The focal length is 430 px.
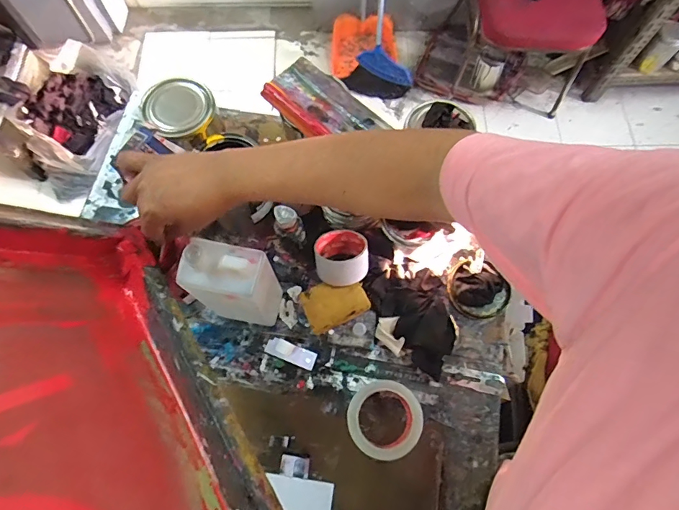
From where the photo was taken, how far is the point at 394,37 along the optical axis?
1.91 m

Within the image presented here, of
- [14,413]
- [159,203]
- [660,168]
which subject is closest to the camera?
[660,168]

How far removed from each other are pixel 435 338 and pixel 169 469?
412mm

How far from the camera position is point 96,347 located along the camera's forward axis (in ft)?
1.43

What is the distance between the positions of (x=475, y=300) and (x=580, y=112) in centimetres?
160.8

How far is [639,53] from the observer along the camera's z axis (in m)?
1.67

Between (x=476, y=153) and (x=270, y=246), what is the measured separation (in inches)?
17.39

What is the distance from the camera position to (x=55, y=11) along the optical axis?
180.8cm

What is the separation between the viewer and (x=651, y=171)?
235 mm

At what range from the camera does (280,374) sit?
2.186 ft

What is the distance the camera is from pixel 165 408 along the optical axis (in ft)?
1.45

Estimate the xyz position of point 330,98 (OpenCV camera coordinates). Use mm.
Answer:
(-12, -225, 614)

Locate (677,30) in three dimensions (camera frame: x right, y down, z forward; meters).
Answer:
(1.276, -0.847, 1.606)

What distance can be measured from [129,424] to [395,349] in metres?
0.39

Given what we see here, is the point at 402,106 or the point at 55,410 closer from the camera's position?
the point at 55,410

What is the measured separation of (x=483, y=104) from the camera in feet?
5.99

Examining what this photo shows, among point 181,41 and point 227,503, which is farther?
point 181,41

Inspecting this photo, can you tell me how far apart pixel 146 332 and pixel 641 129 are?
221.6 centimetres

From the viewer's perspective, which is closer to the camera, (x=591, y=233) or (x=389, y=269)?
(x=591, y=233)

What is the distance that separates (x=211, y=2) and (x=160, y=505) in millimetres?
2233

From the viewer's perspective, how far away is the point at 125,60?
6.700 feet

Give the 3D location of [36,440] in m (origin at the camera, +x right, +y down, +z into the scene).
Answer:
(-0.237, 0.145, 0.333)

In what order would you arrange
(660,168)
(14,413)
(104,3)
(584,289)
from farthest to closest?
(104,3) > (14,413) > (584,289) > (660,168)
